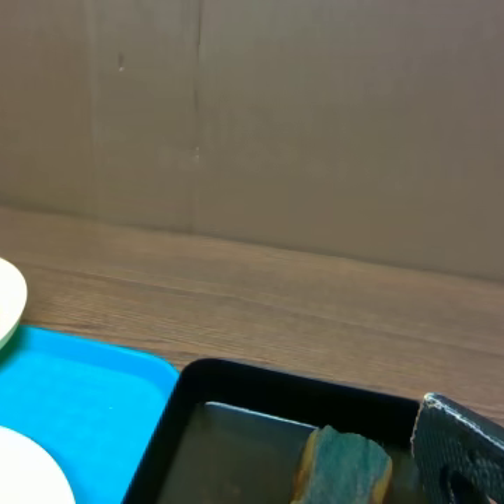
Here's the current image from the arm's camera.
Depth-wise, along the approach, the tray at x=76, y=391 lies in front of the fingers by 0.204 m.
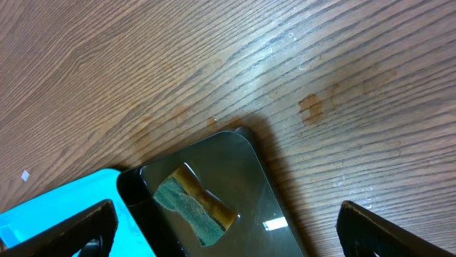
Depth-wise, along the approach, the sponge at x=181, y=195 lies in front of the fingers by 0.137 m.
